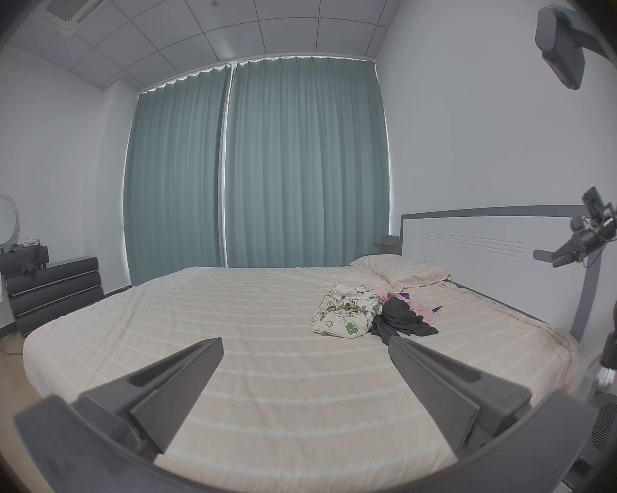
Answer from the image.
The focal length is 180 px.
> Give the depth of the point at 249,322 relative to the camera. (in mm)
About 626 millimeters.
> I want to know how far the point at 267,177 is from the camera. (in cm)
About 179.5 centimeters.
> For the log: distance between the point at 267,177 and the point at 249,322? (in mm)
About 1554 millimeters.
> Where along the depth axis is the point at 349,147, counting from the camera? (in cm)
About 178.1 centimeters.
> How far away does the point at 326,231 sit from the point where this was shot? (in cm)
About 188.3 centimeters.
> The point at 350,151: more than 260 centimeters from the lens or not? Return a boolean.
False
